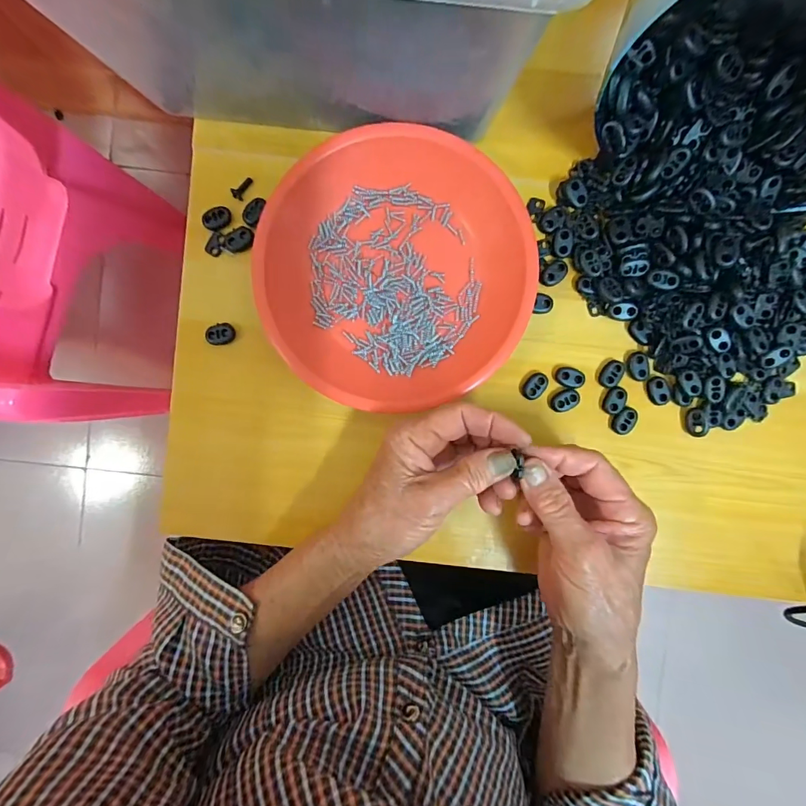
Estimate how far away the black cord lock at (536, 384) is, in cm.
31.2
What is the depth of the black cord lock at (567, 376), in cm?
31.1
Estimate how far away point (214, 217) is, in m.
0.306
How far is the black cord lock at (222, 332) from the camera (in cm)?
31.1
